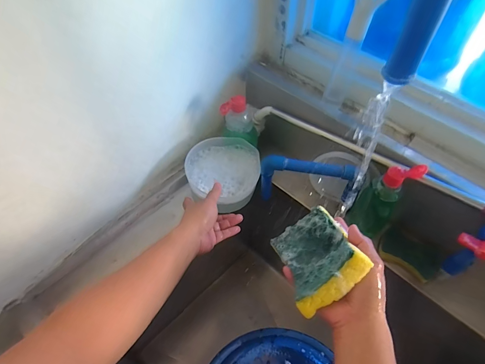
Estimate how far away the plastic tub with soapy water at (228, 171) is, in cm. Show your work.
Edges: (184, 172), (260, 172)
Physical size ≈ 15.3 cm
Size in pixels = 260 - 184 = 76 px
Focal length ≈ 300 px
Distance = focal length × physical size / size in pixels = 300 × 15.3 / 76 = 60.4 cm
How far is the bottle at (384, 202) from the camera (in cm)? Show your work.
Edges: (423, 164), (368, 237)
Physical size ≈ 15.6 cm
Size in pixels = √((423 - 368)² + (237 - 164)²) = 91 px
Distance = focal length × physical size / size in pixels = 300 × 15.6 / 91 = 51.4 cm
